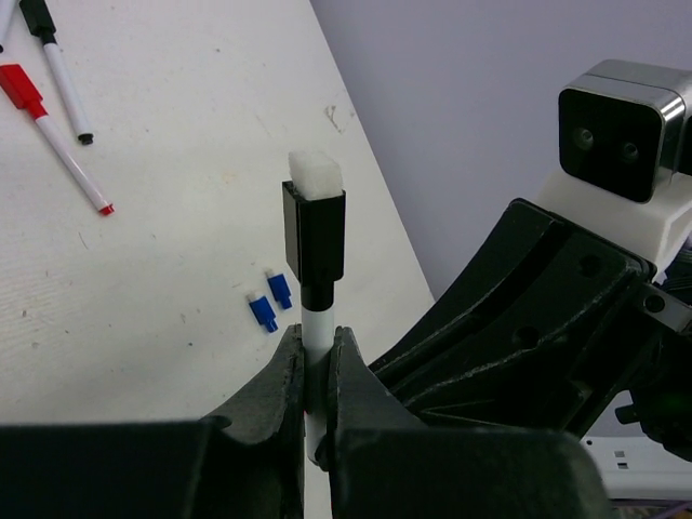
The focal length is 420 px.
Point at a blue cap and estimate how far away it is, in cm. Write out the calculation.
Location: (261, 307)
Endpoints: (256, 300), (273, 331)
Span in pixels = sqrt((273 - 256)**2 + (331 - 300)**2) = 35 px
Real span ~ 3.3 cm
Depth = focal length * real span / span in pixels = 420 * 3.3 / 35 = 39.6 cm
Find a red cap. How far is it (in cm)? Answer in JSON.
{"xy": [20, 83], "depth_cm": 26.1}
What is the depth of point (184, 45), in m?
0.406
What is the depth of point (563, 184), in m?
0.180
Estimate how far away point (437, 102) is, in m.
0.682
